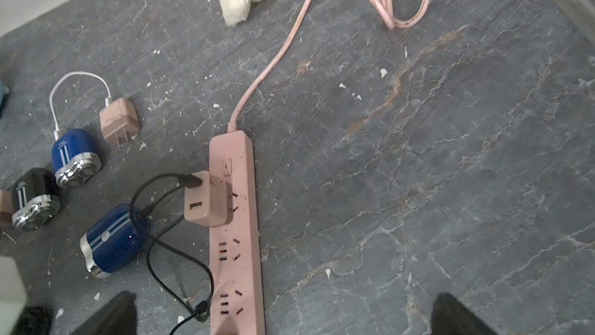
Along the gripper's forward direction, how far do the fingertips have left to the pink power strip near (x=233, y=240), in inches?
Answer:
6.1
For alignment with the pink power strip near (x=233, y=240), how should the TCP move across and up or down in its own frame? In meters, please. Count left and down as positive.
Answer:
[+0.055, +0.129]
